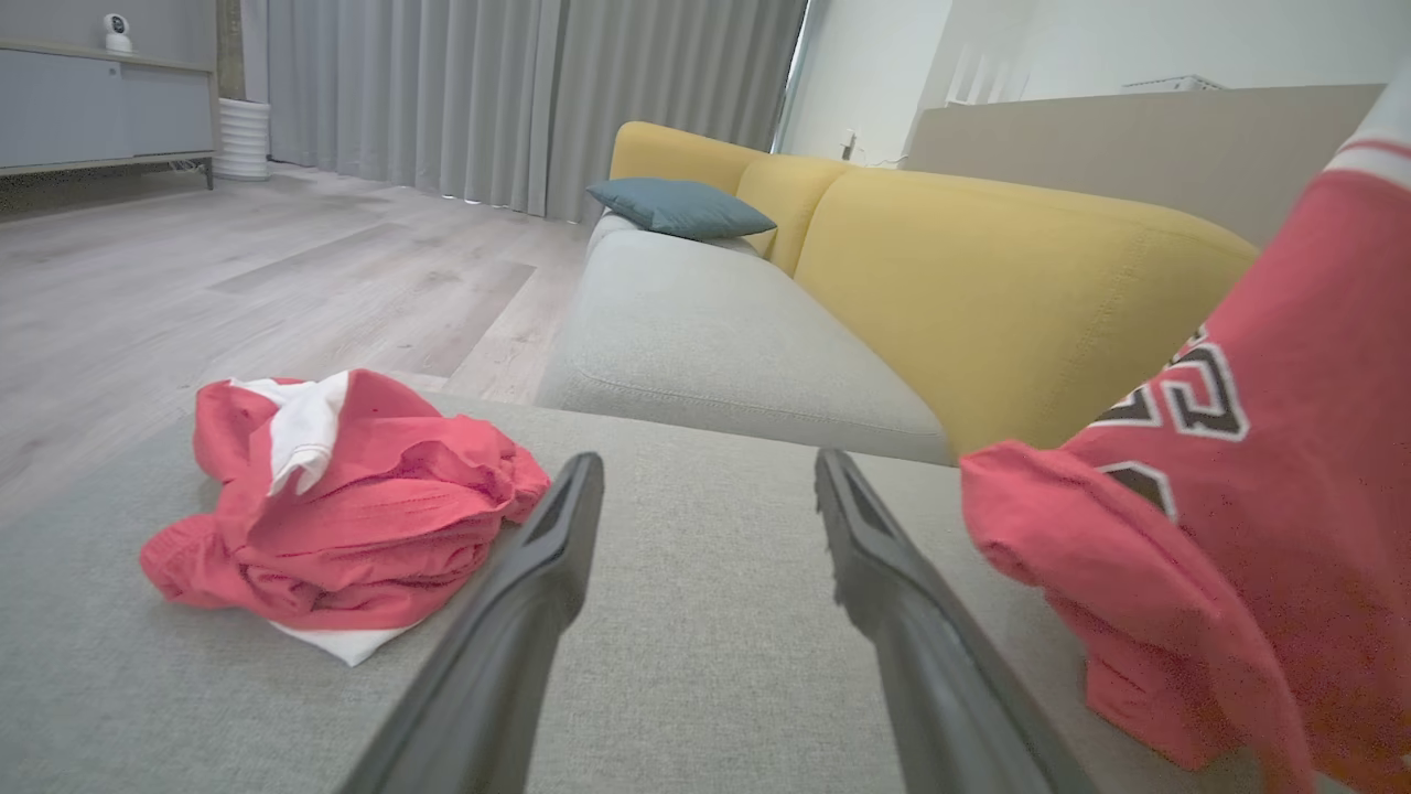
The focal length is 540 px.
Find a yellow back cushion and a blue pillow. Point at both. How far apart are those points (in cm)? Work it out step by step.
Yellow back cushion: pixel (1026, 293), depth ≈ 71.1 cm
Blue pillow: pixel (678, 207), depth ≈ 164.0 cm
Offset across the image ≈ 70.4 cm
Depth offset = 164.0 - 71.1 = 92.9 cm
Total distance = √(offset across the image² + depth offset²) = √(70.4² + 92.9²) = 116.6 cm
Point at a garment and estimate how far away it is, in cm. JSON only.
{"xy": [375, 486], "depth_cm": 23.8}
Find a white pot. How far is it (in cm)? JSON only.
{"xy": [243, 161], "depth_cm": 249.2}
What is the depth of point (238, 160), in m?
2.47
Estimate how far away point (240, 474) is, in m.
0.25
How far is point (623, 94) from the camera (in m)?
3.26
